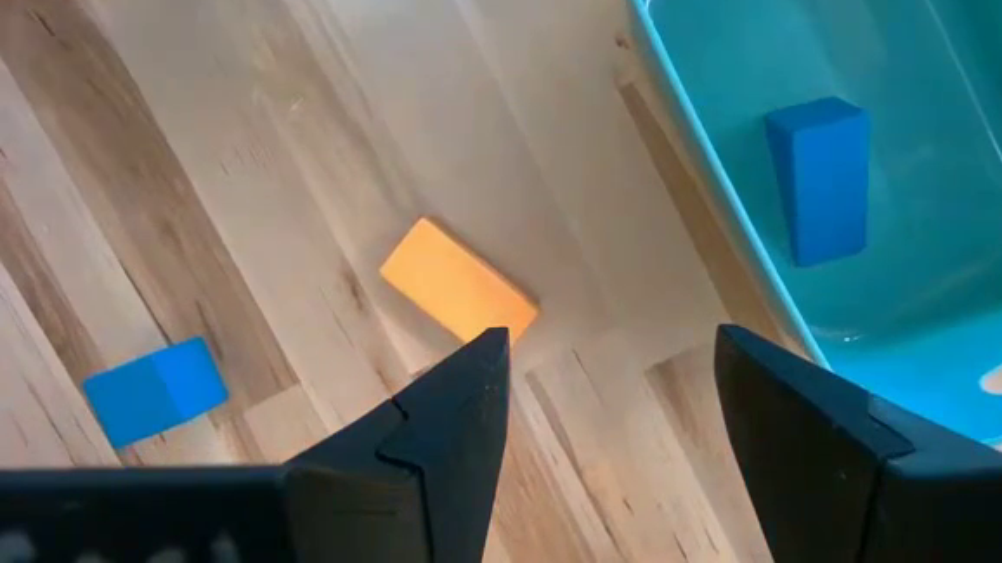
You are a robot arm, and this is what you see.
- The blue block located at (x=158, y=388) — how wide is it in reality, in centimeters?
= 2.9
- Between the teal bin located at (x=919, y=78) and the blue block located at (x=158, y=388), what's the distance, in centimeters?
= 33.0
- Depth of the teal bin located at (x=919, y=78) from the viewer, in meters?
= 0.233
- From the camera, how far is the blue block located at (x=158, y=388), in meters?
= 0.214
